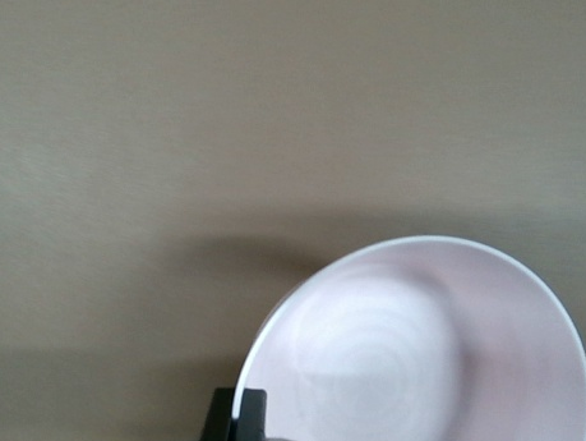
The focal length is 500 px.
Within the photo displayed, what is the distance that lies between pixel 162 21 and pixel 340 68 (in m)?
0.080

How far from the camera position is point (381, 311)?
19.6cm

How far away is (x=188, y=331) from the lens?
216mm

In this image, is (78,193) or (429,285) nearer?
(429,285)

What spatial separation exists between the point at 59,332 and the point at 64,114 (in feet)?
0.311

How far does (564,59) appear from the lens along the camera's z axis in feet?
0.790

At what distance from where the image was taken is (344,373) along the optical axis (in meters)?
0.197

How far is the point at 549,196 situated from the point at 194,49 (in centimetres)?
17.7

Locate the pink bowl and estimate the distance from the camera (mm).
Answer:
[432, 386], 199 mm

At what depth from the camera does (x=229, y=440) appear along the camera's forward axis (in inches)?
5.07

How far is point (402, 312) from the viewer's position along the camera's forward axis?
0.196m

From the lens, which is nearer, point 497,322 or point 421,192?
point 497,322

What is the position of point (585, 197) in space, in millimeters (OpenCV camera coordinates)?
(139, -11, 242)

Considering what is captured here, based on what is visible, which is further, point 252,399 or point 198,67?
point 198,67

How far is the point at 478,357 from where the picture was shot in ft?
0.630

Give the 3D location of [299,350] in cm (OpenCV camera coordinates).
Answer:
(0.2, 5.1, 19.1)

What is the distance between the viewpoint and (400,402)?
0.653 feet

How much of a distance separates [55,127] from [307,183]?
0.366ft
